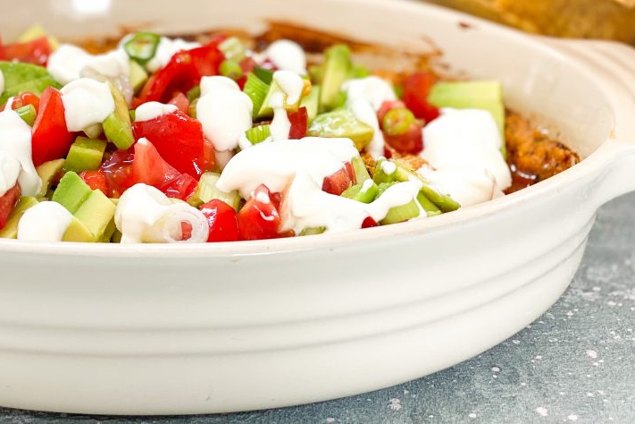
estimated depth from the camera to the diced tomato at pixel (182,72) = 0.52 meters
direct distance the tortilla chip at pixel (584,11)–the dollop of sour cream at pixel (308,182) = 0.18 meters
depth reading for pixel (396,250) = 0.41 meters
